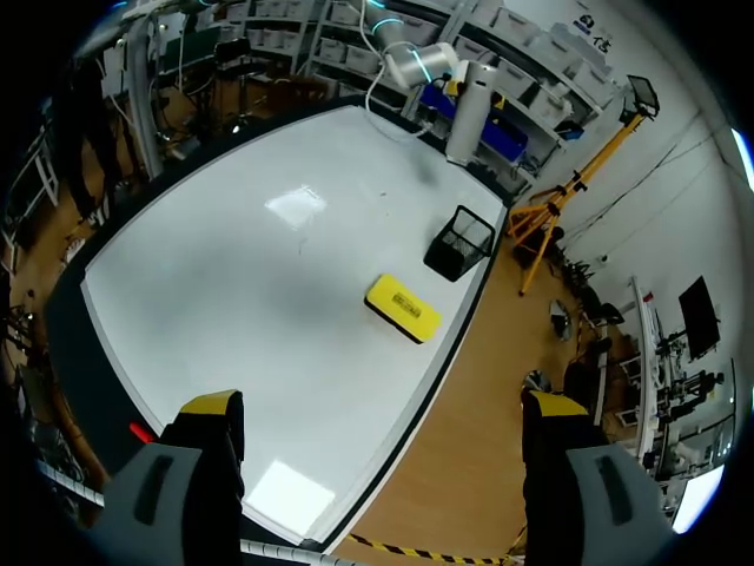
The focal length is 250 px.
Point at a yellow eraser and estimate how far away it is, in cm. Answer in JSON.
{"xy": [389, 297], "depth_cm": 34.9}
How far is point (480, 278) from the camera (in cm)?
46.5
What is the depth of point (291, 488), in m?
0.21
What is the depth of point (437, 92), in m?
1.36
